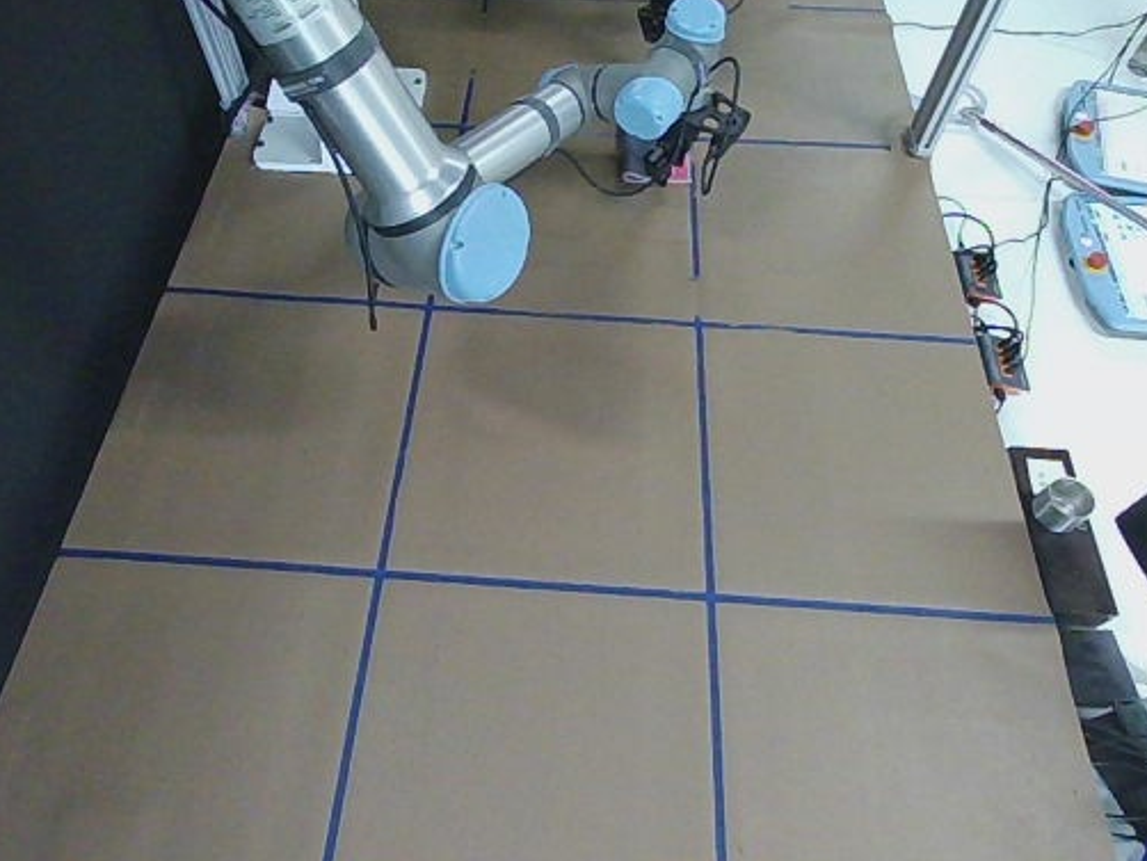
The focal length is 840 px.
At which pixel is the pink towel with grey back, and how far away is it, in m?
(684, 172), 1.397 m
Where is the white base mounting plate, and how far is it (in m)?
(282, 140), 1.424 m
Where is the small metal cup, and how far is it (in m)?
(1065, 505), 1.079 m
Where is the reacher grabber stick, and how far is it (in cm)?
(972, 103), 164.9 cm
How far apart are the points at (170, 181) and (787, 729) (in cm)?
127.4
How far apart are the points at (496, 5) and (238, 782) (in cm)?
140.8
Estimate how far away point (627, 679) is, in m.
0.952
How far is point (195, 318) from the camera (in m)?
1.232
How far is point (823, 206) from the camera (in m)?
1.374
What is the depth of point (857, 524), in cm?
105.9
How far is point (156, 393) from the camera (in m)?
1.160
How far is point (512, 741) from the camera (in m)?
0.915
